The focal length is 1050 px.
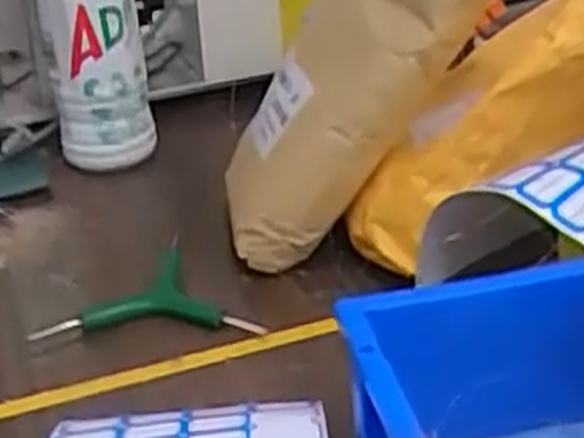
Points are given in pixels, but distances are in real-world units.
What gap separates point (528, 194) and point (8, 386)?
0.27 metres

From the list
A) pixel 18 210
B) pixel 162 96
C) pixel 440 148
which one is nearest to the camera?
pixel 440 148

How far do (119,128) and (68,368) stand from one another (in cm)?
24.8

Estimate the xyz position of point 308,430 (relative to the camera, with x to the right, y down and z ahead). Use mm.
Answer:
(7, 89, 444)

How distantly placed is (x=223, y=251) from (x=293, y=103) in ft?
0.32

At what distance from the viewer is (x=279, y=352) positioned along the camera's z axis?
0.54 metres

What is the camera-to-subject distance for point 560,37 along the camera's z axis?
1.716 feet

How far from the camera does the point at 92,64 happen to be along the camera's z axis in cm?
70.0

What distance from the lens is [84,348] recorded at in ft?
1.78

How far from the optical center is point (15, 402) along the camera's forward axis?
503 millimetres

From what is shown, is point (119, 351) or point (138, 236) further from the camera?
point (138, 236)

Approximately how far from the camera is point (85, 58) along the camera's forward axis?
697 mm

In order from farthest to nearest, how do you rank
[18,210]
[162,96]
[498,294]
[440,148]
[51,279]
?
1. [162,96]
2. [18,210]
3. [51,279]
4. [440,148]
5. [498,294]

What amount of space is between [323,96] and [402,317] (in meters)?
0.19

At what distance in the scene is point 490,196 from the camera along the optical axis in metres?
0.49

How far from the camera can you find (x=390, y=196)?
22.42 inches

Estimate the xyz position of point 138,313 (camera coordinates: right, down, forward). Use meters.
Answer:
(-0.083, 0.051, 0.566)

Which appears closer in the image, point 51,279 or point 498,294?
point 498,294

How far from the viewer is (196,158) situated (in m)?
0.74

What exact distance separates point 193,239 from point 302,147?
9.8cm

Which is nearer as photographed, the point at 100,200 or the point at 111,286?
the point at 111,286

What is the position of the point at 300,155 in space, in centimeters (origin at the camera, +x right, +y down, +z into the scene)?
(0.4, -3.5, 58.5)

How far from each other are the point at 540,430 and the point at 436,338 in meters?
0.07
